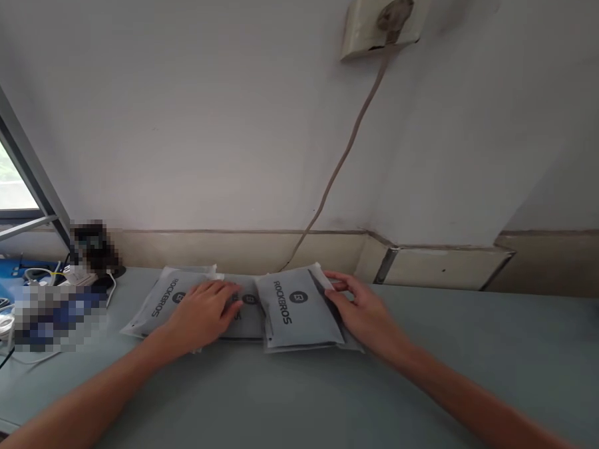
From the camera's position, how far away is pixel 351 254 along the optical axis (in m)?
0.650

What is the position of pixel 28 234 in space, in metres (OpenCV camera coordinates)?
(-0.862, 0.048, 0.410)

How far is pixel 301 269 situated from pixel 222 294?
7.41 inches

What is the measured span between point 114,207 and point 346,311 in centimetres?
55.7

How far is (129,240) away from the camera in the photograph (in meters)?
0.522

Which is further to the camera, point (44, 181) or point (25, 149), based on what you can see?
point (44, 181)

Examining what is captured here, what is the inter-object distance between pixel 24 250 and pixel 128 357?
728 millimetres

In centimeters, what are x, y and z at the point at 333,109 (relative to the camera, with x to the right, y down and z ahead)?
(5.4, -27.3, 44.4)

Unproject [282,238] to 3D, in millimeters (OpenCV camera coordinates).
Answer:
(-40, 45, 564)

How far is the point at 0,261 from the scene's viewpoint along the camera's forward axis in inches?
15.10

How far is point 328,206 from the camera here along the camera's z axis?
0.571 meters

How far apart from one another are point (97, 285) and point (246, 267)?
388 millimetres

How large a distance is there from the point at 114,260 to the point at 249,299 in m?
0.356

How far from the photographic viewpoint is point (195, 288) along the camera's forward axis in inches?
13.87

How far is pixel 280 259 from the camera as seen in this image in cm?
58.8

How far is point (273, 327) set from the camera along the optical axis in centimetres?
35.5

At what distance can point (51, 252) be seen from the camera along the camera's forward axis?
0.473 metres

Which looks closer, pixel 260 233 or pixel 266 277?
pixel 266 277

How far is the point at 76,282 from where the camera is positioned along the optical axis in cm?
33.3

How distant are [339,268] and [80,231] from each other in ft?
2.226
